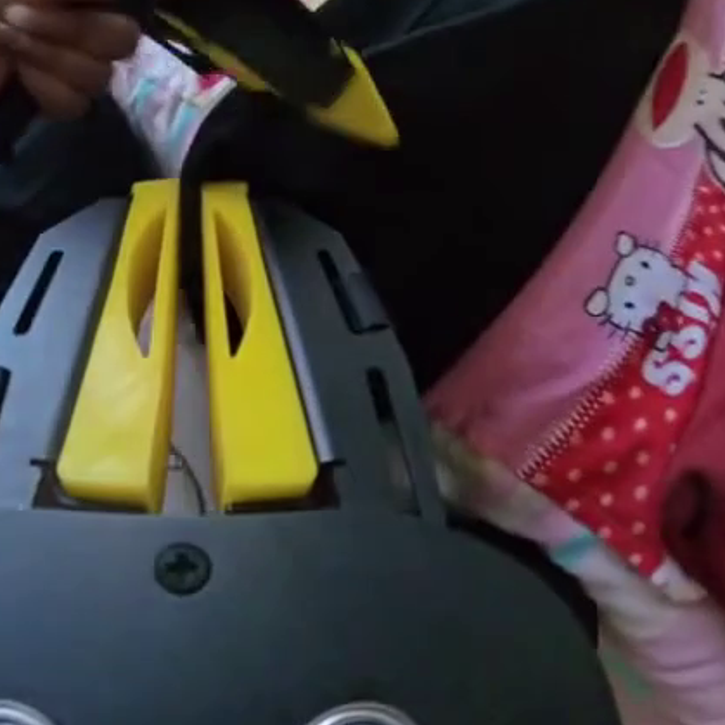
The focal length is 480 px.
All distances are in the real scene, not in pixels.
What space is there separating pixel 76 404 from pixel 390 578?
0.050m

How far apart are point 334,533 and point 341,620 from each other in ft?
0.034

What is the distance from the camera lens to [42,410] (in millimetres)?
62

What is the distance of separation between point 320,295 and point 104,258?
42 millimetres

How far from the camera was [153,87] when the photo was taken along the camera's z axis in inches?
16.03

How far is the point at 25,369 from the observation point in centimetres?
6.4

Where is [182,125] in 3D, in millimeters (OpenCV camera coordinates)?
(-161, -218, 389)

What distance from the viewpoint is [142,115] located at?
1.364ft

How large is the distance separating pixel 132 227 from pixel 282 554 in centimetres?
7.1

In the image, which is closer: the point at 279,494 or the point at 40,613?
the point at 40,613

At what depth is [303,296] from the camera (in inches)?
3.52

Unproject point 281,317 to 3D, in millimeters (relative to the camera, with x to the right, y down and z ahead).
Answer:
(-14, -8, 86)

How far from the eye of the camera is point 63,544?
4.8 centimetres

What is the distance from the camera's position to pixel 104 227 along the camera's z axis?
86 mm

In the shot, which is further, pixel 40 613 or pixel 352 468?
pixel 352 468

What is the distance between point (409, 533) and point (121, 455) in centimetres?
3.9

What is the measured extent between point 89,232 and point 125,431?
4.6cm

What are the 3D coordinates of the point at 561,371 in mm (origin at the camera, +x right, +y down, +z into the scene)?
(135, 12, 335)

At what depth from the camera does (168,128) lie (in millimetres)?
401

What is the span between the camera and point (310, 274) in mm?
93
